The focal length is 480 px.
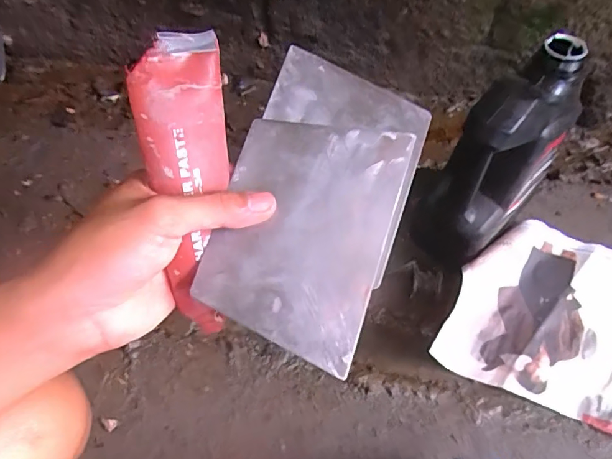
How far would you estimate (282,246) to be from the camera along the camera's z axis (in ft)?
0.906

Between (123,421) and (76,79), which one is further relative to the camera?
(76,79)

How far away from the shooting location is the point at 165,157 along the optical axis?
261mm

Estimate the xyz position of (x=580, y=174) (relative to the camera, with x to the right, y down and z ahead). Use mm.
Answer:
(471, -95, 828)

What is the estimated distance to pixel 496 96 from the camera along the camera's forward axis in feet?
1.685

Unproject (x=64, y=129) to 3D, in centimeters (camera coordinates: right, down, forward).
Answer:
(-45.7, -19.0, 91.2)

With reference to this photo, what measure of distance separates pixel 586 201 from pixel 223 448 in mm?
645

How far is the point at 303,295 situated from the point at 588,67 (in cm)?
82.5

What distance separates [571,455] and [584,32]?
25.36 inches

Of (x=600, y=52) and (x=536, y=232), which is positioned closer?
(x=536, y=232)

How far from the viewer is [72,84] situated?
3.259ft

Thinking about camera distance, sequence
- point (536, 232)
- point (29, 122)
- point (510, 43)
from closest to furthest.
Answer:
point (536, 232) → point (510, 43) → point (29, 122)

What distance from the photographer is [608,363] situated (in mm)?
620

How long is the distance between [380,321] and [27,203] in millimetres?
602

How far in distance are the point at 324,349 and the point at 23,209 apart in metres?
0.714

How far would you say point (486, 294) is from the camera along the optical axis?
64.7 centimetres

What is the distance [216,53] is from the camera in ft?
0.887

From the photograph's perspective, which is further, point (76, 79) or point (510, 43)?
point (76, 79)

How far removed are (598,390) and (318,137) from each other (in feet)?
1.763

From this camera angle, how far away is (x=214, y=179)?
0.912ft

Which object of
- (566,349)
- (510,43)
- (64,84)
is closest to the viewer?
(566,349)

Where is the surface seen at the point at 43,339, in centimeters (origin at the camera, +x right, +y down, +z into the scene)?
(-12.9, 5.4, 23.8)

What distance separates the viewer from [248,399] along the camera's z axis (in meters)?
0.603
